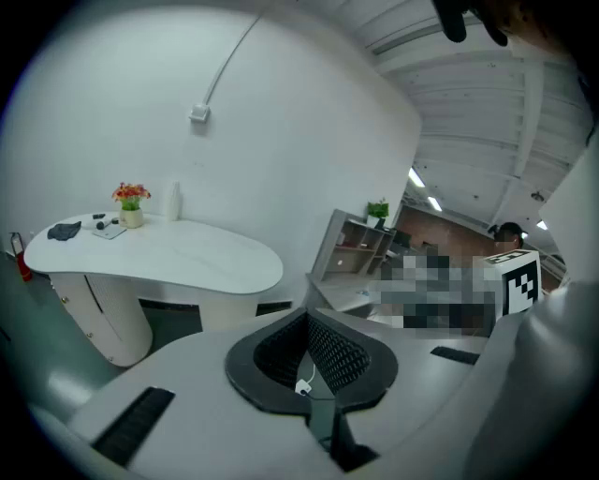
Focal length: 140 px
[request] distance from camera to the spot at pixel x=205, y=272?
A) 87 inches
B) 15 inches
C) 27 inches
D) 48 inches
[reply] B
[request] I want to know how far the spot at pixel x=175, y=239 is from the spot at pixel x=335, y=219.
A) 59 inches
B) 39 inches
[reply] B
[request] What's the depth of the spot at pixel x=307, y=248 in this frame?
A) 86 inches
B) 44 inches
C) 168 inches
[reply] B
